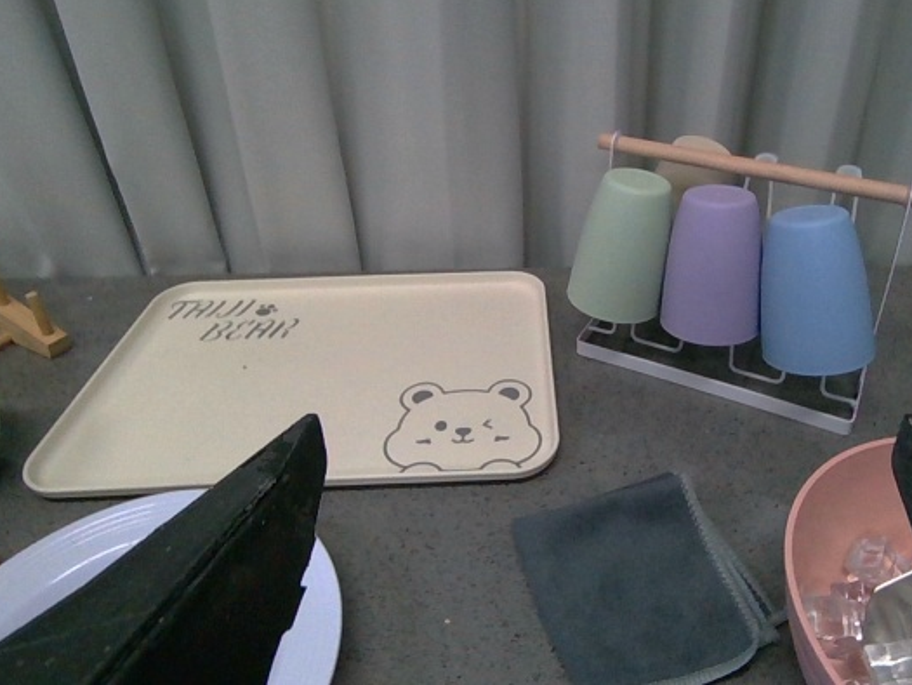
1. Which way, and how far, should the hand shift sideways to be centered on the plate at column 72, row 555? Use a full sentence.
In the left-right direction, the plate at column 72, row 555 is displaced from the claw by 28.6 cm to the left.
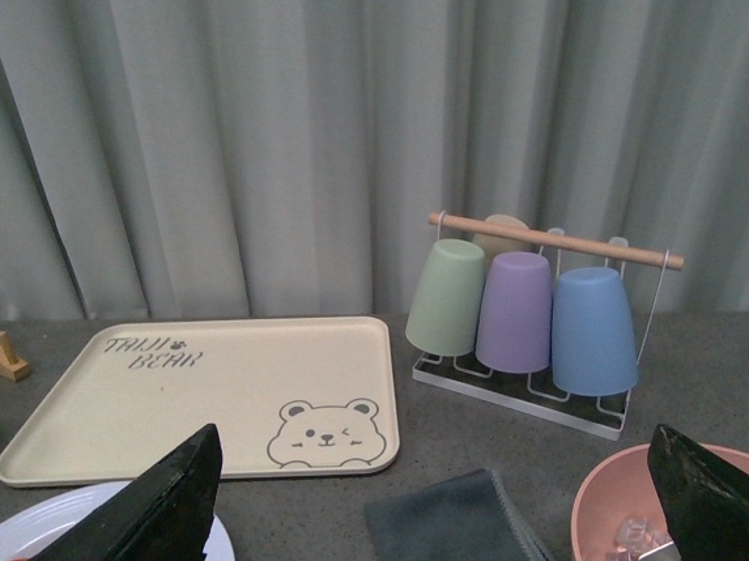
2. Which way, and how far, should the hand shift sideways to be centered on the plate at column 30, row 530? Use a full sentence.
In the left-right direction, the plate at column 30, row 530 is displaced from the claw by 28.5 cm to the left.
